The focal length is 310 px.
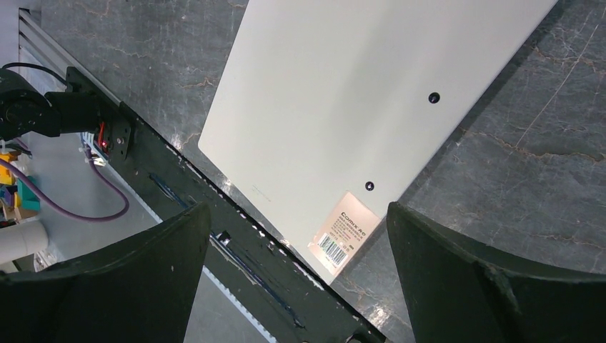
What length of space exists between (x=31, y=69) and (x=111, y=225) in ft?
1.192

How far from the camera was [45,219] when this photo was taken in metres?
0.735

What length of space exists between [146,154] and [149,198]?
0.223 ft

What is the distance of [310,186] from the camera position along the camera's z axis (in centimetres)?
30.3

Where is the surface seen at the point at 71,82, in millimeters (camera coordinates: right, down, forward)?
(-395, -155, 525)

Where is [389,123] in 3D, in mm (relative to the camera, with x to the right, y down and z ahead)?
(71, -40, 249)

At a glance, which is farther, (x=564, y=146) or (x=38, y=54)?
(x=38, y=54)

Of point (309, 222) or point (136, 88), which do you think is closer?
point (309, 222)

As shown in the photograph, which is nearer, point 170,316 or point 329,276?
point 170,316

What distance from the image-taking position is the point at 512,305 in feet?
0.199

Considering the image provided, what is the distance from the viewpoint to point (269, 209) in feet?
1.109

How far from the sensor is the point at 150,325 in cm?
9.0

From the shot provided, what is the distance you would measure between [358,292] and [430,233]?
0.236 metres

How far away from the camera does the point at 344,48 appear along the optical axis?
264mm

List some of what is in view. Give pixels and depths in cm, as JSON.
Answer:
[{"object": "cream folder", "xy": [357, 107], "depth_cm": 26.3}]

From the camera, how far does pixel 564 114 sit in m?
0.202

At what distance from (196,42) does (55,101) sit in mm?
248

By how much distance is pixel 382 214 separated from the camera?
0.859ft
